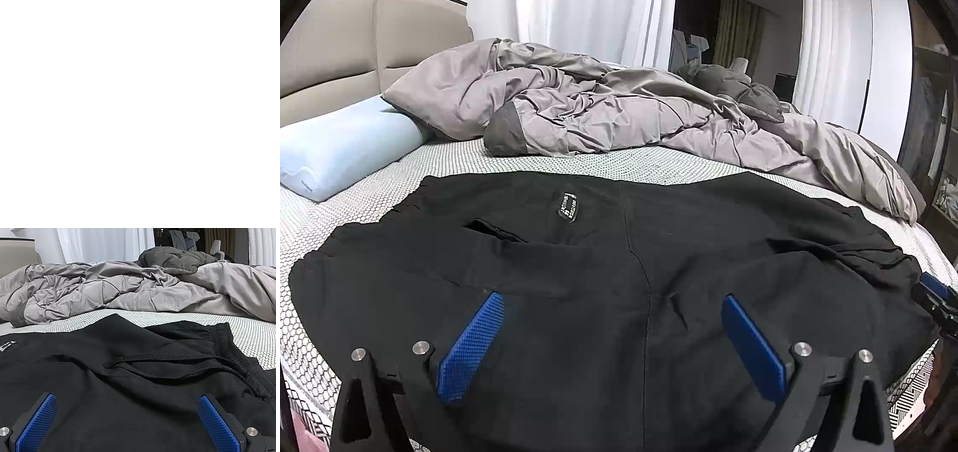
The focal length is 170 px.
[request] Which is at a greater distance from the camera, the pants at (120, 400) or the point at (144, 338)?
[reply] The point at (144, 338).
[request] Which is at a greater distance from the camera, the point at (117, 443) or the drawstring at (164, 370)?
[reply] The drawstring at (164, 370).
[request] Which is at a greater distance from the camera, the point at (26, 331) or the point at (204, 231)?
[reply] The point at (204, 231).
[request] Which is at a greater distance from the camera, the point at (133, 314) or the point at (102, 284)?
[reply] The point at (102, 284).
